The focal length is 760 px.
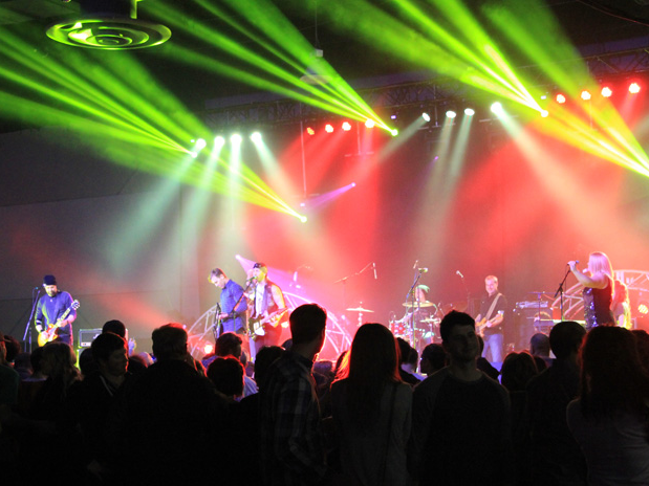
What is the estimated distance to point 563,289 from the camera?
13873mm

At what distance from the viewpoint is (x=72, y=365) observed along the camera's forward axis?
475 cm

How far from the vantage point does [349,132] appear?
15.3 metres

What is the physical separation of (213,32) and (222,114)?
3.12 metres

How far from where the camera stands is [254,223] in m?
16.0

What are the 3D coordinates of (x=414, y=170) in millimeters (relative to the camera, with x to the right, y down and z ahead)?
(1773, -1435, 14936)

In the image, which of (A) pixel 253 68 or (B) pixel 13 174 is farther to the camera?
(B) pixel 13 174

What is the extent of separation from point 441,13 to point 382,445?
958 centimetres

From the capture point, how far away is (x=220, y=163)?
1607 centimetres

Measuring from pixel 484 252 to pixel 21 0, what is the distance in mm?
9335

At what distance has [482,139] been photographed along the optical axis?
565 inches

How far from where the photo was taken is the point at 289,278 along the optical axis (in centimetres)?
1571

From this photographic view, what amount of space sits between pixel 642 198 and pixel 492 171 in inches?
104

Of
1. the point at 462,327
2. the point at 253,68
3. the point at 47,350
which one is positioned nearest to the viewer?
the point at 462,327

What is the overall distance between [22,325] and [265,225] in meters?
6.18

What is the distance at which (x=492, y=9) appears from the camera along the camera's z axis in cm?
1190

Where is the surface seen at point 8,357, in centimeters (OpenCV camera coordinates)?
(-269, 98, 637)

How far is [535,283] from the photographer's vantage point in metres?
14.0

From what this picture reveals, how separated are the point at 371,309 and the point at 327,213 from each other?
217 centimetres

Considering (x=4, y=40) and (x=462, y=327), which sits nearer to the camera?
(x=462, y=327)

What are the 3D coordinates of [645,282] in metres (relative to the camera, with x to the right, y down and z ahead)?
(5.58, 0.68, 13.31)

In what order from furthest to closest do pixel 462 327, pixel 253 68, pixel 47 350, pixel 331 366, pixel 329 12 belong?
pixel 253 68
pixel 329 12
pixel 331 366
pixel 47 350
pixel 462 327

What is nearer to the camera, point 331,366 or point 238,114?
point 331,366
